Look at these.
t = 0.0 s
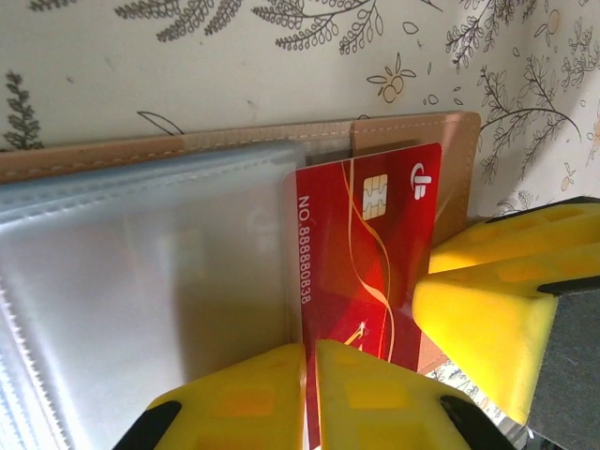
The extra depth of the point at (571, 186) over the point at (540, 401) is 11.8 centimetres.
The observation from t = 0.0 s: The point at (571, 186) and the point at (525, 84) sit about 9.1 centimetres from each other.
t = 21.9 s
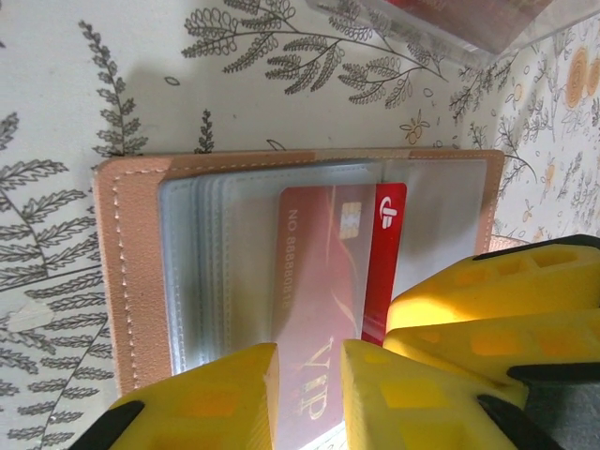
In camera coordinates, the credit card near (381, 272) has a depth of 12.2 centimetres.
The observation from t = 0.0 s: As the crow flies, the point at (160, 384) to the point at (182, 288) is 2.4 centimetres.
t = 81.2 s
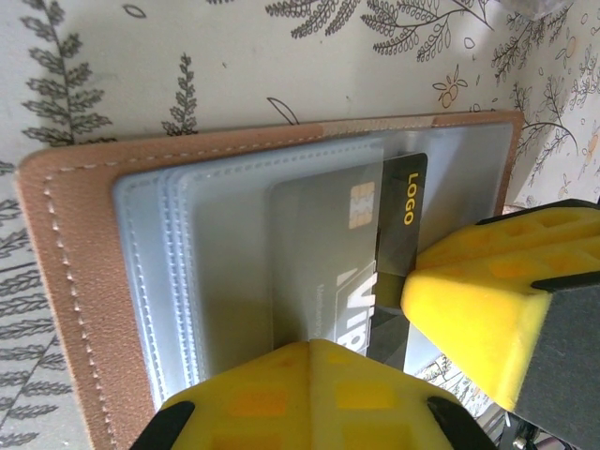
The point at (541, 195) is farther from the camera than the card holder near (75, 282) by 13.6 centimetres.
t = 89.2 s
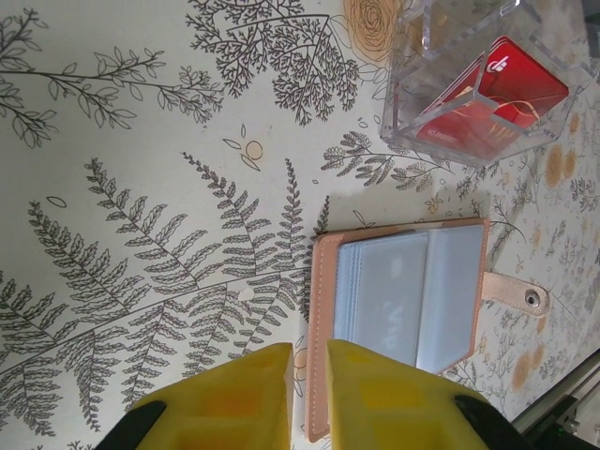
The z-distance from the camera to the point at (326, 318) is 17.1 centimetres.
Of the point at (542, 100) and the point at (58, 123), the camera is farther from the point at (542, 100).
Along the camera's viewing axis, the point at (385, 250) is 18.3 centimetres out.
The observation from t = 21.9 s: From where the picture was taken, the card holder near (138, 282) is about 7.9 centimetres away.
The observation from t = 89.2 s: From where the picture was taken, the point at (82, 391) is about 11.7 centimetres away.
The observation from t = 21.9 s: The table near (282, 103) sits 10.1 centimetres from the camera.
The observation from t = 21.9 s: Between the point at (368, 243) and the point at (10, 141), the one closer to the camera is the point at (10, 141).
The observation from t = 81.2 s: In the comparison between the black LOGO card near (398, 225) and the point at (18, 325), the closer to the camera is the point at (18, 325).
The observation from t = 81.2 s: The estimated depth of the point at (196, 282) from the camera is 7.2 centimetres.
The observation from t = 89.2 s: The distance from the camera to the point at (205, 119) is 12.9 centimetres.
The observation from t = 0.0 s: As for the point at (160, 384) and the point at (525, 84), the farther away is the point at (525, 84).
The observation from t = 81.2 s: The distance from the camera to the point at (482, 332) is 9.4 centimetres.
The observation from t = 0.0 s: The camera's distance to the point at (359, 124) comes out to 9.9 centimetres.
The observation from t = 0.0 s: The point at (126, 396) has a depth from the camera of 8.0 centimetres.
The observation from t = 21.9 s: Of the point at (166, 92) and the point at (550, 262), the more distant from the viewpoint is the point at (550, 262).
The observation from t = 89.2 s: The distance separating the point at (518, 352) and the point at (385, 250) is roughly 26.2 centimetres.
